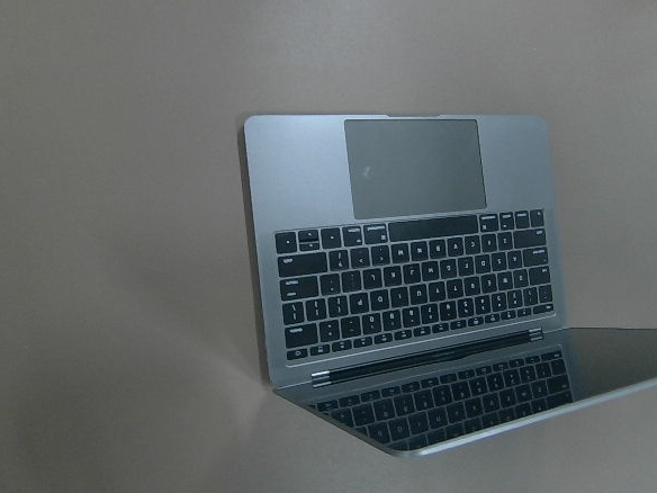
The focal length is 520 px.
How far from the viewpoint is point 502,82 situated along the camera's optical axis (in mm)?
511

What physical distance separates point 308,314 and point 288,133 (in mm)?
145

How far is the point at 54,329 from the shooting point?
14.10 inches

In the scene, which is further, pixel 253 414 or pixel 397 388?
pixel 253 414

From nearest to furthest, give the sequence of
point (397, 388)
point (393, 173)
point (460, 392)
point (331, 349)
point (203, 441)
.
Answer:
1. point (460, 392)
2. point (397, 388)
3. point (203, 441)
4. point (331, 349)
5. point (393, 173)

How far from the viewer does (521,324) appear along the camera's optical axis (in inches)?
19.47

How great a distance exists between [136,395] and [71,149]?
0.587 ft

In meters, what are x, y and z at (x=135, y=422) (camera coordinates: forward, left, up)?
(0.374, 0.137, -0.125)

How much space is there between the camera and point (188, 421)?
38.8 centimetres

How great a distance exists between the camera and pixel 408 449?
210mm

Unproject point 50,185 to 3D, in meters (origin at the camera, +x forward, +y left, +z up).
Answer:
(0.361, 0.190, 0.042)

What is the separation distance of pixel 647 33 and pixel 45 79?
0.62 metres

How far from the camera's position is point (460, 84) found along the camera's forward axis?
1.615 feet

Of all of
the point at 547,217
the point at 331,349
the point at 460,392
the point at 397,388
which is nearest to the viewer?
the point at 460,392

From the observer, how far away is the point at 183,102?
39.6 centimetres

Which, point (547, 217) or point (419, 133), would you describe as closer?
point (419, 133)

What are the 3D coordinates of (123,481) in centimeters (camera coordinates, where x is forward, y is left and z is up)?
(37.0, 14.4, -16.4)

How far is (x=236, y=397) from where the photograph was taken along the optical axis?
15.80 inches

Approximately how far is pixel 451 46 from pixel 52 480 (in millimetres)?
478

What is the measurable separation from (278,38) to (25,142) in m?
0.20

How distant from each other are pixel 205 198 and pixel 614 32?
1.619ft

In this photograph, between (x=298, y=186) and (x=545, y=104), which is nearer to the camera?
(x=298, y=186)

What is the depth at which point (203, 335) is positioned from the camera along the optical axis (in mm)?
394
